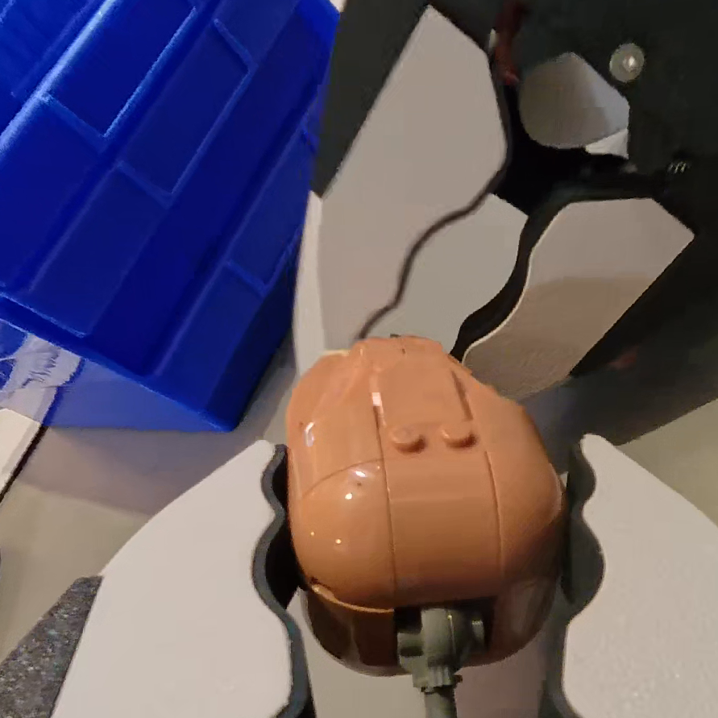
Figure out whether the spot at pixel (305, 95) or the spot at pixel (540, 516) is nearer the camera. -> The spot at pixel (540, 516), by the look of it.
Guess how far the spot at pixel (52, 501) is from the lens. -> 41.1 centimeters.
how much behind the spot at pixel (528, 609) is the spot at pixel (118, 272) -> The gap is 16.4 centimeters.
What's the camera's distance to the spot at pixel (231, 386)? -> Somewhere near 30.6 centimeters.
Range to the spot at pixel (118, 49)? -> It's 27.5 centimeters away.
how far the spot at pixel (305, 95) from the spot at pixel (118, 49) -> The distance is about 9.0 centimeters.
